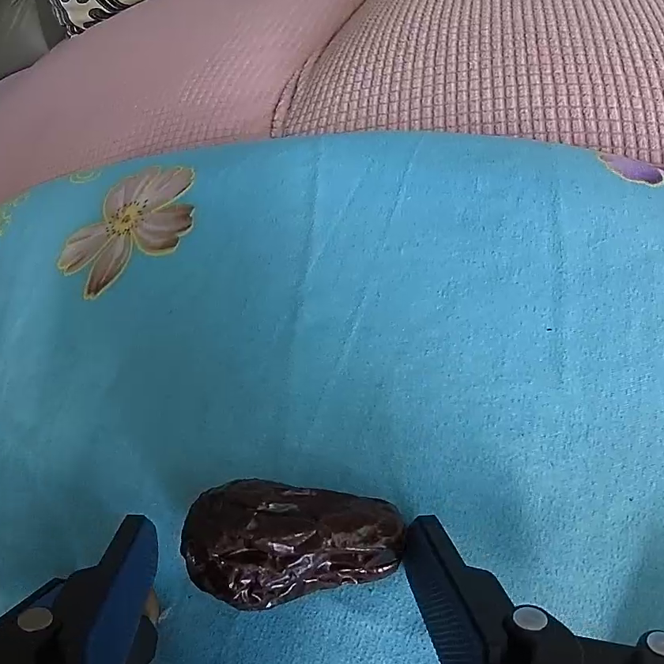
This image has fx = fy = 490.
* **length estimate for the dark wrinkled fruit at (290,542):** 5 centimeters
